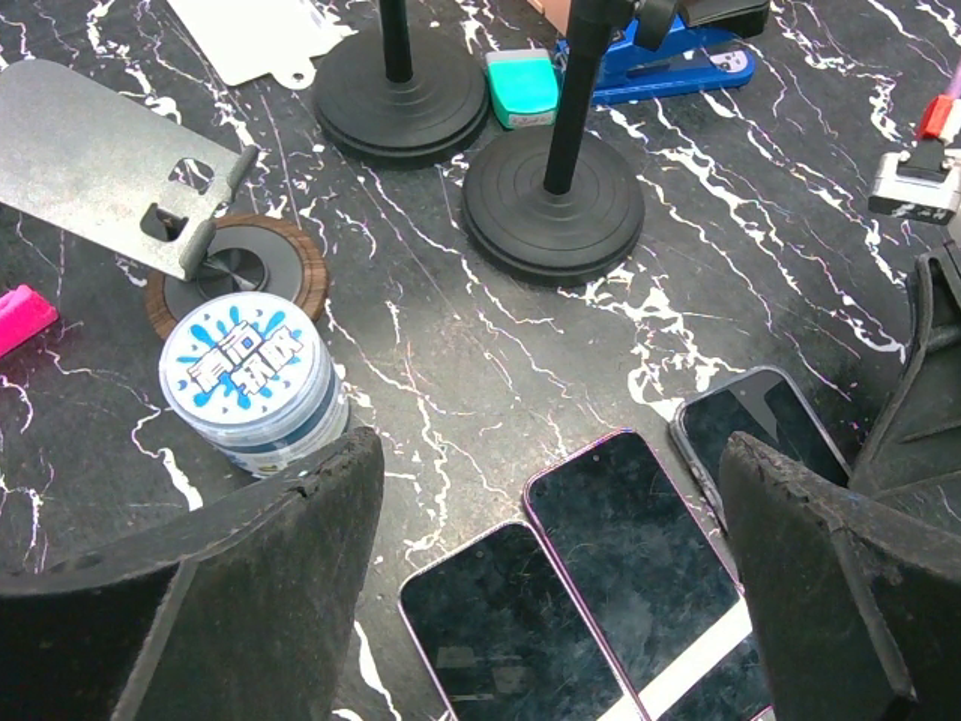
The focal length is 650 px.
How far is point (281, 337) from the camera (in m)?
0.274
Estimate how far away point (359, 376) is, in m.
0.345
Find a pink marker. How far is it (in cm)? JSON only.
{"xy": [21, 314], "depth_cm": 31.8}
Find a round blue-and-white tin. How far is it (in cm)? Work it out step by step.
Pixel: (251, 383)
Edge pixels: (185, 419), (322, 342)
Size in the image = √((322 − 185)² + (419 − 342)²) = 157 px
True size ≈ 6.1 cm
Depth = focal length × true size ÷ size in the image = 650 × 6.1 ÷ 157 = 25.3 cm
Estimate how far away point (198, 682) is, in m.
0.074
